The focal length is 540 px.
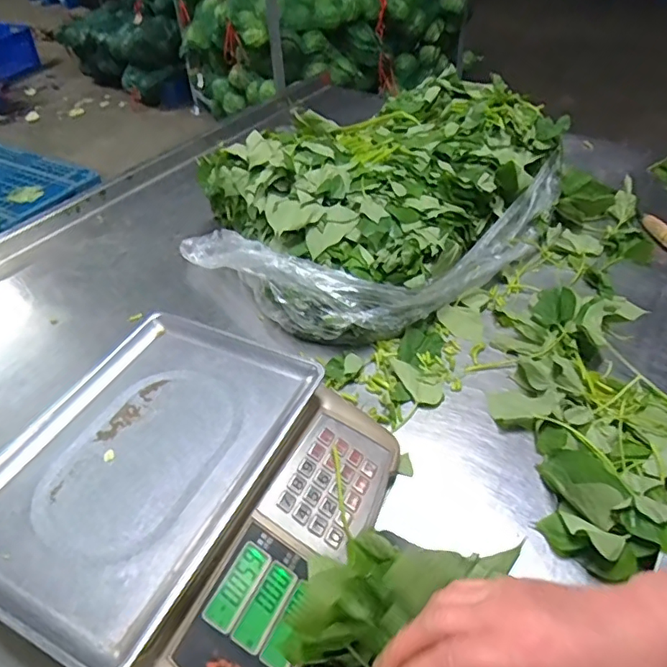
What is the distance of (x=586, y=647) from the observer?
10.31 inches

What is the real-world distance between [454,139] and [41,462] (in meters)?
0.727

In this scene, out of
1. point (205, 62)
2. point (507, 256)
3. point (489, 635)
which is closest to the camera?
point (489, 635)

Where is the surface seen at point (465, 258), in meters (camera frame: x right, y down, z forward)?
(0.193, -0.110, 0.784)

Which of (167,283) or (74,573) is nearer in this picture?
(74,573)

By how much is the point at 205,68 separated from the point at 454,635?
9.136 feet

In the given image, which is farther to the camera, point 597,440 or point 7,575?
point 597,440

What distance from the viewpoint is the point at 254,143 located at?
819 millimetres

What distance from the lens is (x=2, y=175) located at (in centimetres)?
239.2

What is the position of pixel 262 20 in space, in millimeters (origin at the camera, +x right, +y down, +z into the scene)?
(-271, -1197, 2047)

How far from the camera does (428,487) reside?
1.990 feet

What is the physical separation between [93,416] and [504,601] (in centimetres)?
45.0

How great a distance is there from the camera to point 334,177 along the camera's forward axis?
31.12 inches

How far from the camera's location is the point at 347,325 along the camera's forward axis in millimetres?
724

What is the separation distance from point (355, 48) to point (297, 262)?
1786mm

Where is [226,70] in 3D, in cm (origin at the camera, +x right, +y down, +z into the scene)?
(-48.8, -119.4, 243.3)

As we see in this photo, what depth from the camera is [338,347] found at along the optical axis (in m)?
0.769

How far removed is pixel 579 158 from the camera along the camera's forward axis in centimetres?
114.2

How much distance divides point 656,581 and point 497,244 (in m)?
0.600

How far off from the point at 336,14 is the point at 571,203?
1572 millimetres

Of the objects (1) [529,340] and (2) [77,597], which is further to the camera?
(1) [529,340]

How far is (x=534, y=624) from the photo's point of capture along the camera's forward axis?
266mm

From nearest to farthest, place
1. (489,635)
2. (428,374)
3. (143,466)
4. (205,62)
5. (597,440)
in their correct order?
(489,635) < (143,466) < (597,440) < (428,374) < (205,62)
